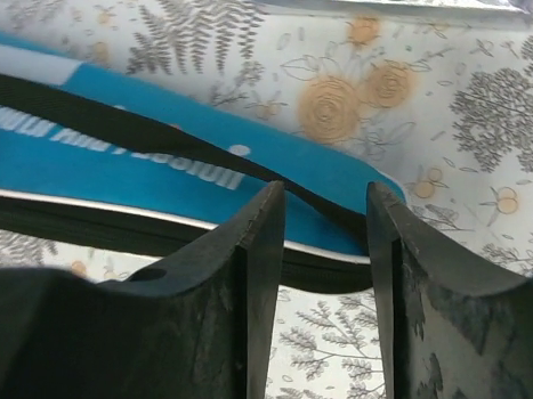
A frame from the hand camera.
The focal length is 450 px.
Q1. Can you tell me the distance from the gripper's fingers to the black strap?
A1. 5.0 inches.

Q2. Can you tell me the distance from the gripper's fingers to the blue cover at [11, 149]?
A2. 6.6 inches.

